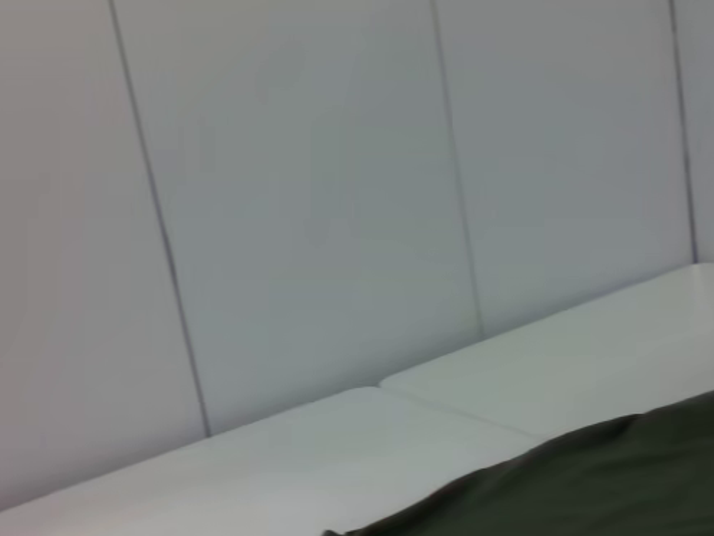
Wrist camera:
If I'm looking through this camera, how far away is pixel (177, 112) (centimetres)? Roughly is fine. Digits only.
93
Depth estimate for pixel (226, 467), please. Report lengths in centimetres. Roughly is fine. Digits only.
85
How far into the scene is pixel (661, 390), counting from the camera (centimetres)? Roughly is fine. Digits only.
82
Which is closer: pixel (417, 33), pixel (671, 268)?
pixel (417, 33)
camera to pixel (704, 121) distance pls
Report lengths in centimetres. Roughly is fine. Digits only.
121
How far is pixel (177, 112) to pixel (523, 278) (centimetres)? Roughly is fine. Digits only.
51
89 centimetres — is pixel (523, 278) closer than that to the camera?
no
